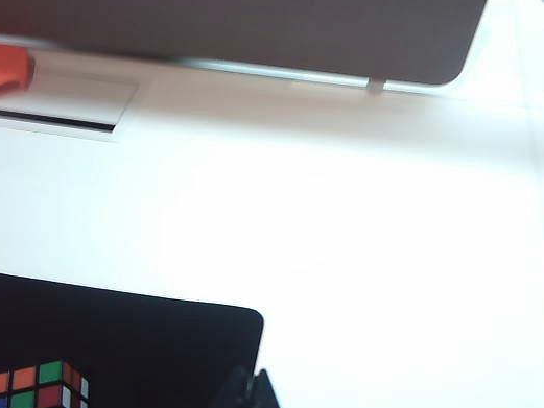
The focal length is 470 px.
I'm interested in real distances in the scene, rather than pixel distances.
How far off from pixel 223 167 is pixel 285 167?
7.3 cm

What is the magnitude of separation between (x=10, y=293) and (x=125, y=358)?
0.14 m

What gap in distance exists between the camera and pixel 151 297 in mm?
469

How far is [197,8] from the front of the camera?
0.58 m

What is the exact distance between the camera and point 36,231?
1.716ft

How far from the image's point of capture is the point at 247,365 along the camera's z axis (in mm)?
425

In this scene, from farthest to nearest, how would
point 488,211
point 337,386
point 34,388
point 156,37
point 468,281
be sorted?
point 156,37 → point 488,211 → point 468,281 → point 337,386 → point 34,388

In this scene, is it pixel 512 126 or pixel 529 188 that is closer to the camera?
pixel 529 188

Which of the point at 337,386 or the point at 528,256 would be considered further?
the point at 528,256

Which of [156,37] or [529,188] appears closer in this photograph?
[529,188]

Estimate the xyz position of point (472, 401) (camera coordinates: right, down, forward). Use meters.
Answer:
(0.172, 0.170, 0.402)

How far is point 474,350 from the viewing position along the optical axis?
1.402 ft

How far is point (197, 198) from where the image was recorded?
542 millimetres

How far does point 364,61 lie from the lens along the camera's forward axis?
1.937 ft

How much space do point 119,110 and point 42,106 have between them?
10.1 cm

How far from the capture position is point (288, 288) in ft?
1.55

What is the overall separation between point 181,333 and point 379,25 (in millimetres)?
399

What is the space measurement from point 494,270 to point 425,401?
156mm

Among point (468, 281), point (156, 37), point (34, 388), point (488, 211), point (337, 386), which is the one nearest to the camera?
point (34, 388)

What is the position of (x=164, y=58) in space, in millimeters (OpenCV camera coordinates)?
(-153, -208, 692)

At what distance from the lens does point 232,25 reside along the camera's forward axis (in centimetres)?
59.0

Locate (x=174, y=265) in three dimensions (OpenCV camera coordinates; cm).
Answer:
(-9.9, 6.3, 49.2)

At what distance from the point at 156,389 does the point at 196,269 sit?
0.393 feet
